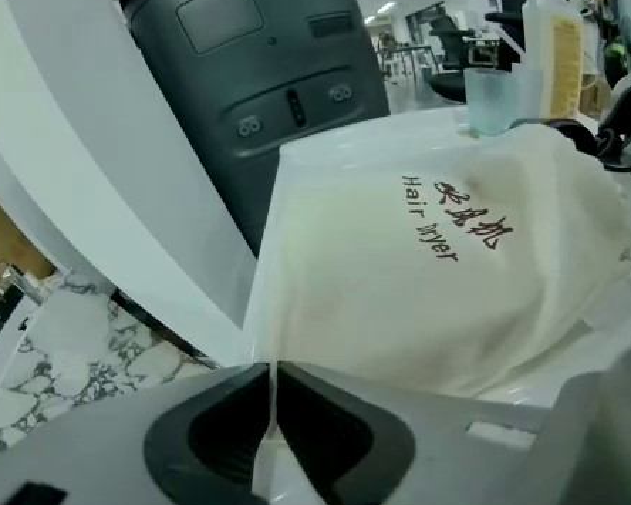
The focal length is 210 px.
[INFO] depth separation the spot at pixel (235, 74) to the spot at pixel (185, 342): 24.6 cm
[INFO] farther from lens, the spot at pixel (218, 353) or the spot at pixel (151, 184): The spot at pixel (218, 353)
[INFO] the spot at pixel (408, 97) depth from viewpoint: 271.6 cm
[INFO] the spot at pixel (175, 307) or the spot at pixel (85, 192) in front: The spot at pixel (85, 192)
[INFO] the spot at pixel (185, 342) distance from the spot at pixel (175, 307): 30.6 cm
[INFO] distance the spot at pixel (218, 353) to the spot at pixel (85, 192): 55.1 cm
